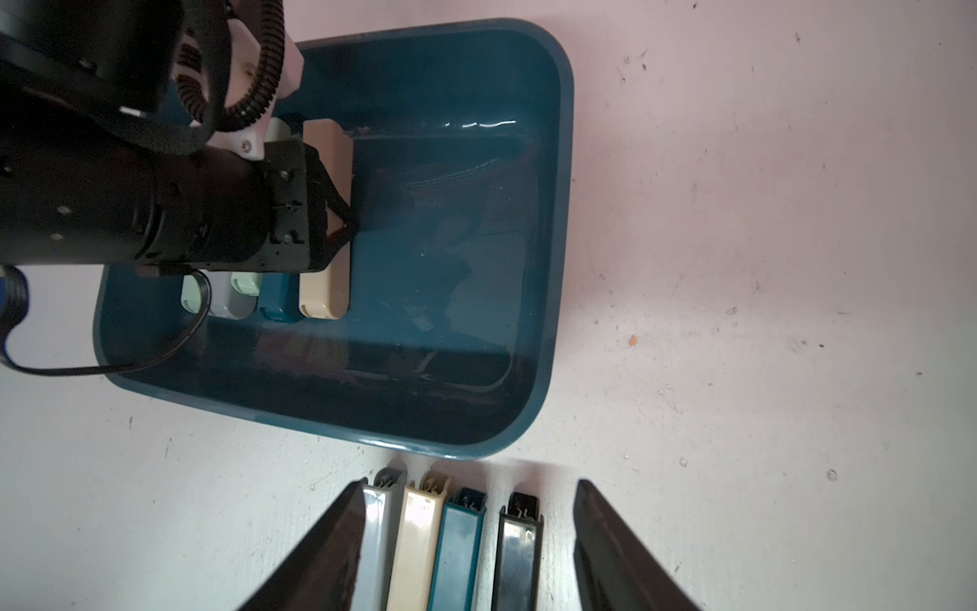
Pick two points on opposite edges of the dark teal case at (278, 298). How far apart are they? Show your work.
Actual size ≈ 2.9 cm
Endpoints: (259, 298), (297, 298)
Apparent size = 297 − 259 = 38 px
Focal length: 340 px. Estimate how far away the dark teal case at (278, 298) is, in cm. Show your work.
Distance from the camera = focal length × actual size ÷ apparent size = 340 × 2.9 ÷ 38 = 25.9 cm
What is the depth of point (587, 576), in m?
0.085
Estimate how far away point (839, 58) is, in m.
0.229
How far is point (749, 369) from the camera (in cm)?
21.7
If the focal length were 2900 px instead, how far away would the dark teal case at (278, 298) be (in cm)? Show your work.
Distance from the camera = focal length × actual size ÷ apparent size = 2900 × 2.9 ÷ 38 = 221.3 cm
